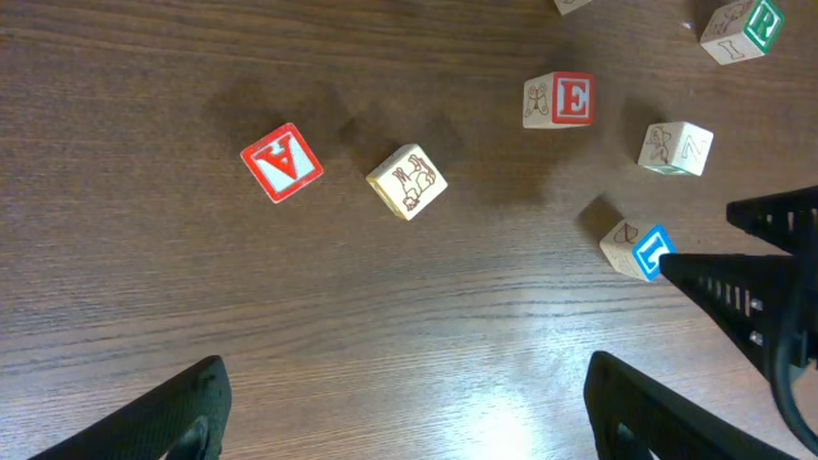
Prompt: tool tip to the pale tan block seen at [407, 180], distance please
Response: 14.4 cm

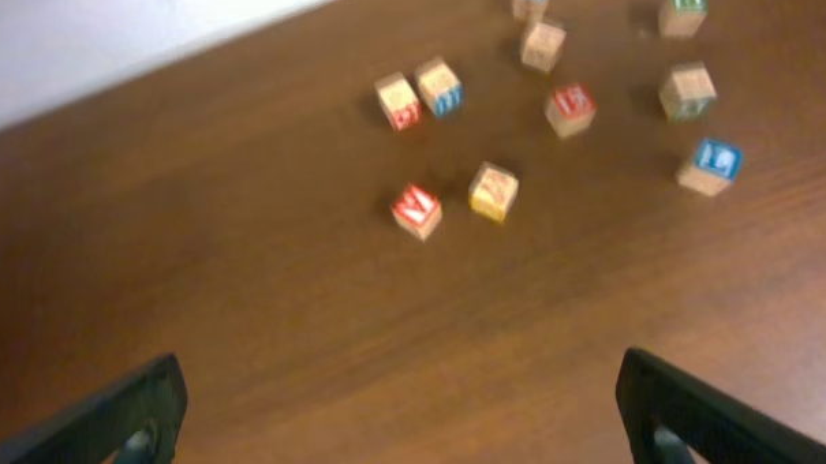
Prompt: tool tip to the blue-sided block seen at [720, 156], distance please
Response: 38.4 cm

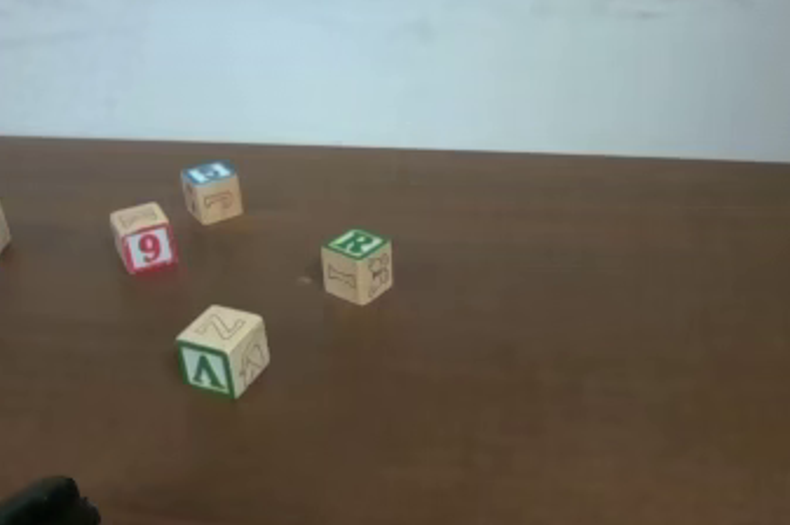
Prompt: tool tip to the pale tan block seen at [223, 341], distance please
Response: 28.3 cm

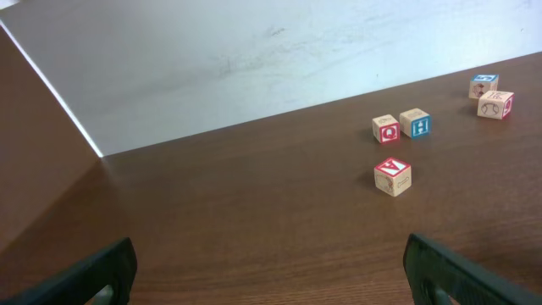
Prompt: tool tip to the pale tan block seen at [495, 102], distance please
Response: 44.4 cm

